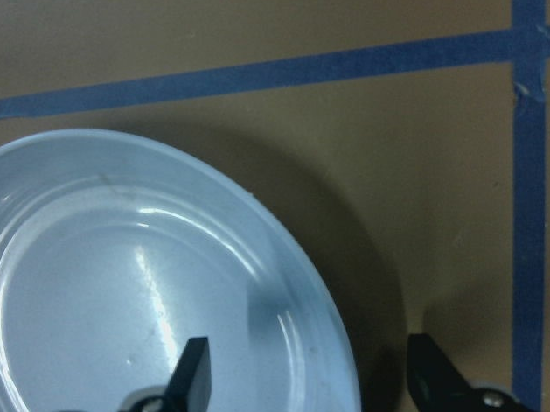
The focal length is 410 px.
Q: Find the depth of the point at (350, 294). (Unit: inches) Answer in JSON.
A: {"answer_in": 6.1}
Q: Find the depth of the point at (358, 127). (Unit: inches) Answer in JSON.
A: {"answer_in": 5.8}
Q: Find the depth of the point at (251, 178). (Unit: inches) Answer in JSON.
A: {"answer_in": 6.2}
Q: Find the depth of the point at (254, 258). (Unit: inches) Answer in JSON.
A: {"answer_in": 6.1}
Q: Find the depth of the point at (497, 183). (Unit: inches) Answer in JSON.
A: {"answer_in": 5.5}
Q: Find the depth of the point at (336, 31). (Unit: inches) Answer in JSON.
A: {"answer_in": 5.7}
